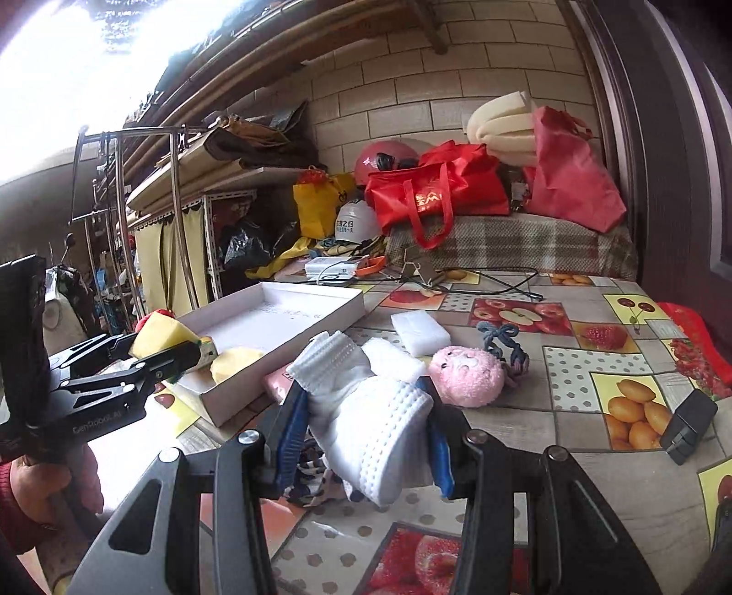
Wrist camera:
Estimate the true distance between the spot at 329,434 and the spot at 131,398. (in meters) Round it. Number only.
0.11

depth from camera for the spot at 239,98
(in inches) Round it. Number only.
46

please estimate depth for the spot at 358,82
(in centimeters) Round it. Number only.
94

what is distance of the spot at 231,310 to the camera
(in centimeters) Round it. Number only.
49

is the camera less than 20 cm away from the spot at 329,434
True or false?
True

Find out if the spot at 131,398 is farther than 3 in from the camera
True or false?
True

